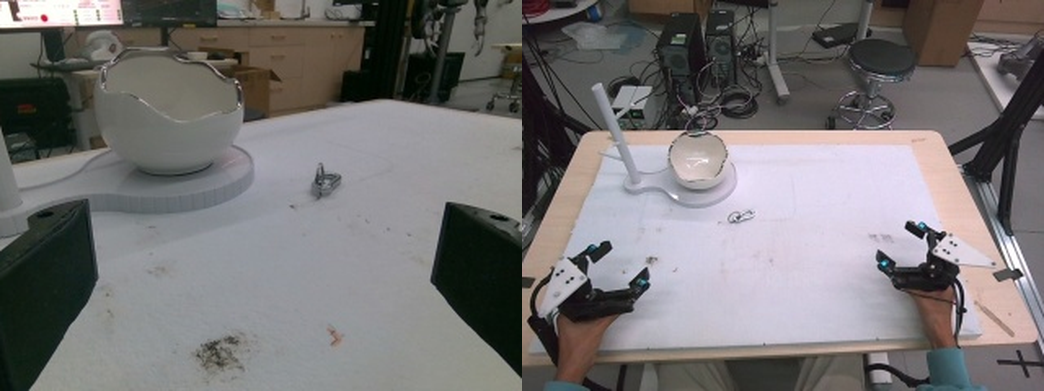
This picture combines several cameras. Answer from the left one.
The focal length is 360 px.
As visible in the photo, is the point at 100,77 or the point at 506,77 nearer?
the point at 100,77

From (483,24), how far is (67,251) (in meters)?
4.872

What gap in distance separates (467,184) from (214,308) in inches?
11.35

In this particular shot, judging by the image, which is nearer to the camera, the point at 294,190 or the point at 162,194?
the point at 162,194

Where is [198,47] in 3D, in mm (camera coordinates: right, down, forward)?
(-433, -1011, 2390)

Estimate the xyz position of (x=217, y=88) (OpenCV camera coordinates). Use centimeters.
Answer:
(-4.4, -10.8, 35.4)

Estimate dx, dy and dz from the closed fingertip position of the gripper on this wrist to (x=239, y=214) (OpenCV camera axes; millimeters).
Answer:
(-17, 7, 169)

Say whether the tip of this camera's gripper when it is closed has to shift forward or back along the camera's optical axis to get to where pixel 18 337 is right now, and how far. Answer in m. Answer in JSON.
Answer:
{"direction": "back", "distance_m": 0.060}

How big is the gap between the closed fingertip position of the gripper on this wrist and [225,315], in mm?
87

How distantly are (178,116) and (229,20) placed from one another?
2.376 meters

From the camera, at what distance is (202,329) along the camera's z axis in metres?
0.170

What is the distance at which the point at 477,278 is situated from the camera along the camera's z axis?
0.270 ft

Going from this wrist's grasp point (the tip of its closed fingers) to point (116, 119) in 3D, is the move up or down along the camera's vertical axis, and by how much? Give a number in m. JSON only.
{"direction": "up", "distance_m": 0.069}

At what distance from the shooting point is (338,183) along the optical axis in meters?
0.345

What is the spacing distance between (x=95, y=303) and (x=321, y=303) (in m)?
0.121

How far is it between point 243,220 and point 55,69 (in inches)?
55.65

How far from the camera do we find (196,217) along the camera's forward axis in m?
0.274

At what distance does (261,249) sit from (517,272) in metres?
0.173

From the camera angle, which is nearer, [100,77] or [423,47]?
[100,77]

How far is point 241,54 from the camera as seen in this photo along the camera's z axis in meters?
2.571

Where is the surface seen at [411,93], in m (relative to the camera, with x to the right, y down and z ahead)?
(1.673, -1.141, 4.113)

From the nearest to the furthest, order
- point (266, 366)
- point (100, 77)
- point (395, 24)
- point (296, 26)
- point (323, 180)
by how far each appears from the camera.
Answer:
point (266, 366) → point (100, 77) → point (323, 180) → point (395, 24) → point (296, 26)

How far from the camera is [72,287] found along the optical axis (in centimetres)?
7.1

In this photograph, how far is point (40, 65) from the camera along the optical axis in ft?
4.659

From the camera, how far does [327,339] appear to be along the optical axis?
170mm

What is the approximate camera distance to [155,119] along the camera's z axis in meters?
0.268

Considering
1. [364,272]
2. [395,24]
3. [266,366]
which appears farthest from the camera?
[395,24]
